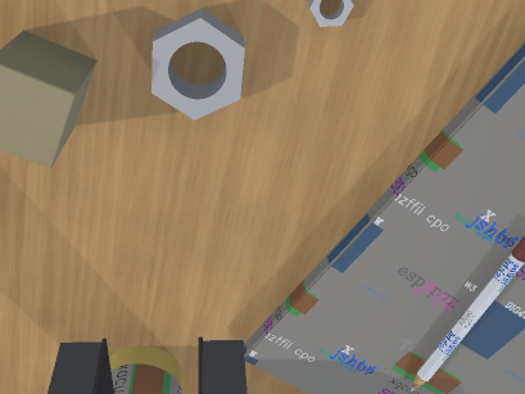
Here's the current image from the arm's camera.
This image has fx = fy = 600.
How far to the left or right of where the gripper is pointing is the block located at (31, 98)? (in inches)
Should be 2.2 inches to the left.
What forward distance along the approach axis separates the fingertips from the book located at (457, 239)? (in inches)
The book located at (457, 239): 5.8 inches.
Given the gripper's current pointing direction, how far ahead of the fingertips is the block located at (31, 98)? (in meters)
Close to 0.123 meters.
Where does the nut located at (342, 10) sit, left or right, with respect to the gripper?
The answer is right.
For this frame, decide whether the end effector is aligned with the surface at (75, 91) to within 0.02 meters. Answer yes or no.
No.
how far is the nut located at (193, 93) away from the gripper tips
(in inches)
6.1 inches in a straight line.
